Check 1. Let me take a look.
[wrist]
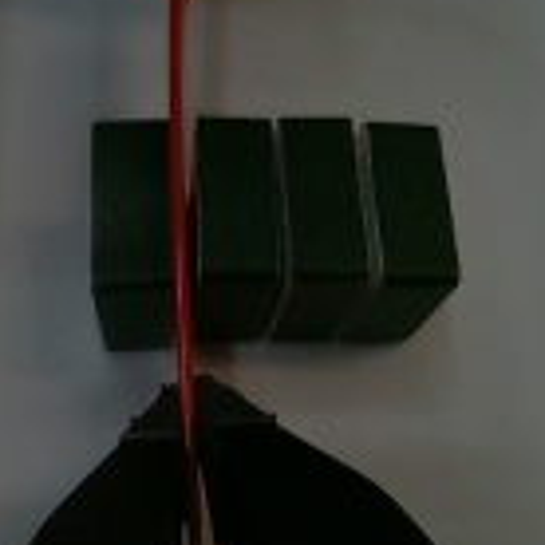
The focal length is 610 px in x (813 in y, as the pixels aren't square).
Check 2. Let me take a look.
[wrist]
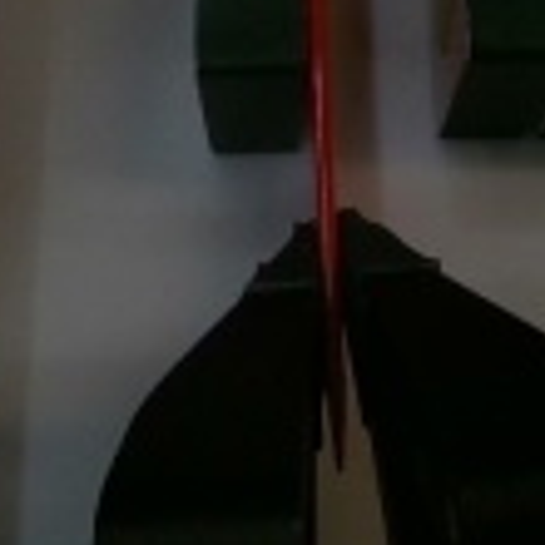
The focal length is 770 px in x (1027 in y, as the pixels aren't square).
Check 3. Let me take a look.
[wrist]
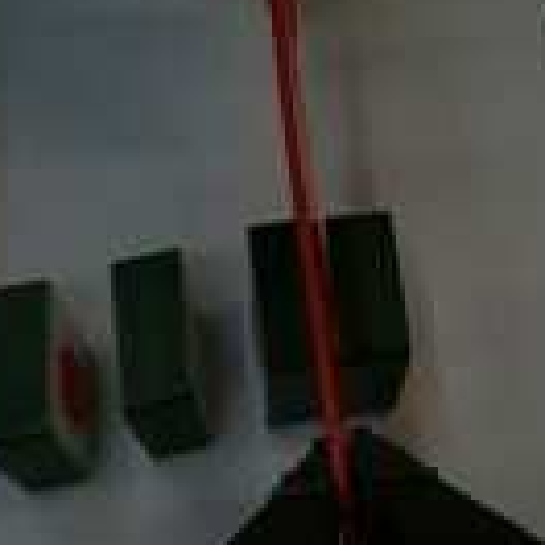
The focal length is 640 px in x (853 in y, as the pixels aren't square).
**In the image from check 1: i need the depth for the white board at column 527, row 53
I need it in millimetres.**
approximately 224 millimetres

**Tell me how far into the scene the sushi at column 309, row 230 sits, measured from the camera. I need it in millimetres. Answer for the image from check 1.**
approximately 150 millimetres

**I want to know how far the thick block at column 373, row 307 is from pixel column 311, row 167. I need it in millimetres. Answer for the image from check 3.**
approximately 69 millimetres

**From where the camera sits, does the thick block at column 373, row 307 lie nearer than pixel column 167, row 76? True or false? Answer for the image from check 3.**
true

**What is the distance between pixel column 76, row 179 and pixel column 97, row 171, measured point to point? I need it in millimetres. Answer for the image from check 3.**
approximately 7 millimetres

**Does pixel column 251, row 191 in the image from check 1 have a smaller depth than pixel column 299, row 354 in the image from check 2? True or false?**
false

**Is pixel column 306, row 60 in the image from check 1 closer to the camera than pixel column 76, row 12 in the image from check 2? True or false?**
false

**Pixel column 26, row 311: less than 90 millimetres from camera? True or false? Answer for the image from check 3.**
false

